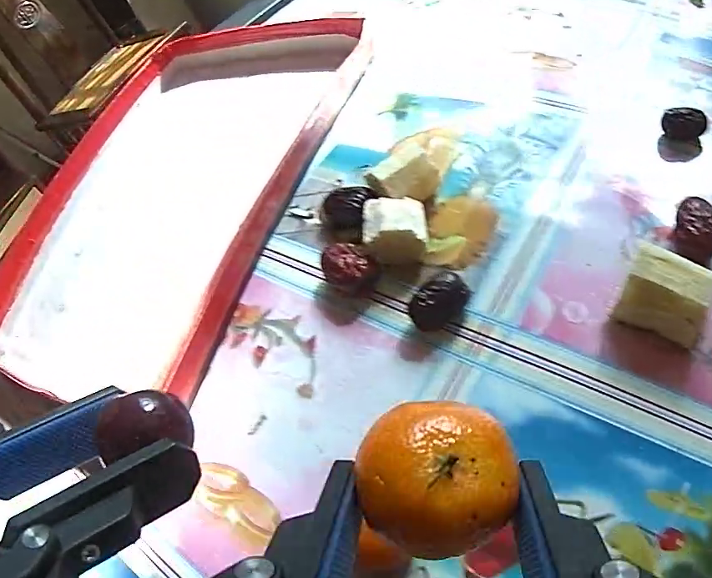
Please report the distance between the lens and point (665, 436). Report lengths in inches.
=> 6.1 in
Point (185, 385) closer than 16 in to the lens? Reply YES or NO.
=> YES
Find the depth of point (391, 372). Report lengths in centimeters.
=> 20.5 cm
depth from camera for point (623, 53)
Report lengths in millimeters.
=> 277 mm
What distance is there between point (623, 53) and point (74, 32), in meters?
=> 1.725 m
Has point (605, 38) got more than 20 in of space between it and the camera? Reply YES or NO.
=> NO
